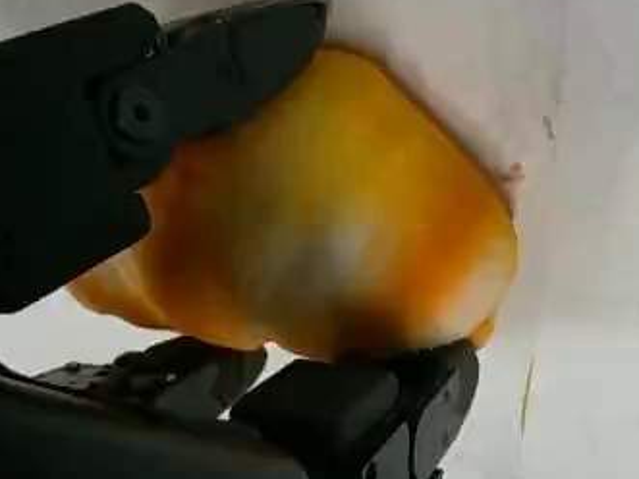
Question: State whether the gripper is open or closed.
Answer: Partly open, around an object

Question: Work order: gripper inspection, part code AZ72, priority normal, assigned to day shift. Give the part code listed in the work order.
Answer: AZ72

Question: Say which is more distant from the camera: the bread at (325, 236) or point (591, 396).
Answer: I think point (591, 396).

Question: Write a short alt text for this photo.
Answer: Black robotic fingers hold a glossy, rounded, orange-yellow object against a pale background.

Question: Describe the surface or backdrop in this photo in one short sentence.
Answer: The backdrop is a plain, whitish surface with a few small marks on it.

